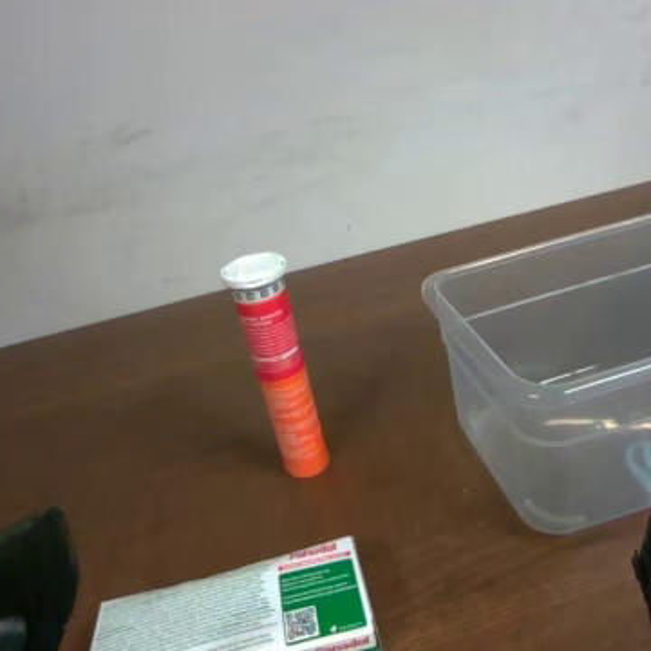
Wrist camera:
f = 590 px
Compared with the jaws, is the container at column 617, row 404 on the left or the right?
right

What distance separates the container at column 617, row 404 from the camera, in mm? Don't use digits.
two hundred forty-one millimetres

